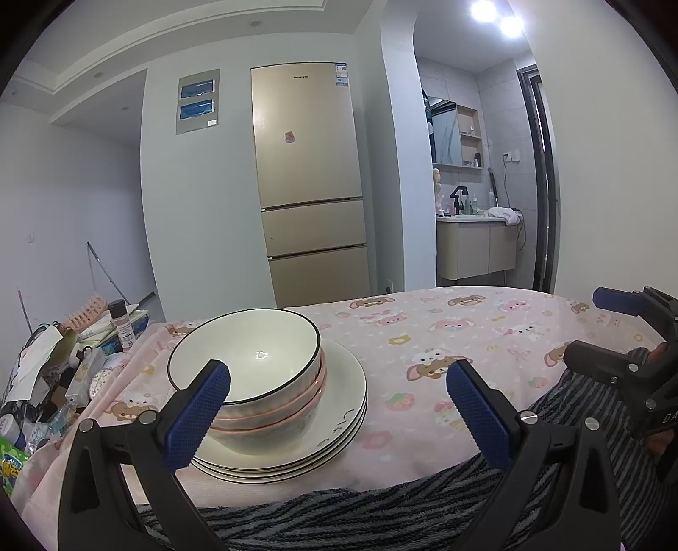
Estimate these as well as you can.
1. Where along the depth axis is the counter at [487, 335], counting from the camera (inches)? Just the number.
14.3
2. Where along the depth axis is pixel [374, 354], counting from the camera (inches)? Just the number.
14.3
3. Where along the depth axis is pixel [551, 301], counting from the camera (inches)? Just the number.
17.4
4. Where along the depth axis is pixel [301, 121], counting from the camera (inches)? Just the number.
43.9
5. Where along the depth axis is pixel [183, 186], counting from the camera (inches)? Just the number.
58.9
